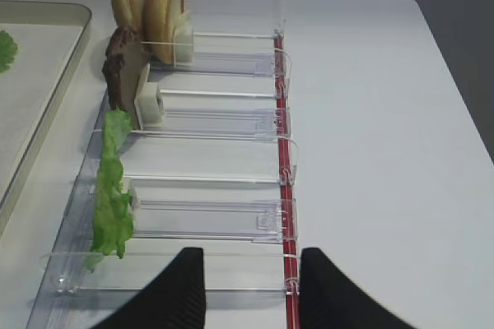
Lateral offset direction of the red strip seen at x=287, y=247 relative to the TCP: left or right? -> right
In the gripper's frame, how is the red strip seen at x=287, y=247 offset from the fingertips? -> right by 2.8 centimetres, then down by 9.7 centimetres, then forward by 17.7 centimetres
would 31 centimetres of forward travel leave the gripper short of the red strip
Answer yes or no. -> no
